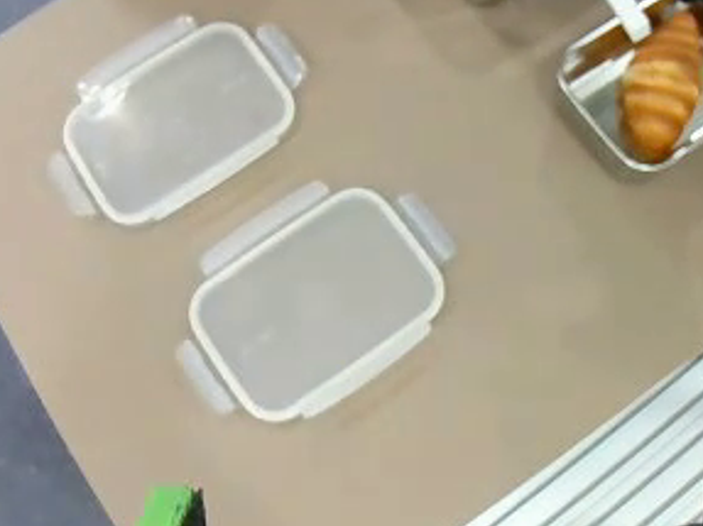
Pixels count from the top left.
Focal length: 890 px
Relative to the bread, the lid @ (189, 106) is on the left in the image.
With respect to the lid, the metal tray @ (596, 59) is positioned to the right in the frame.
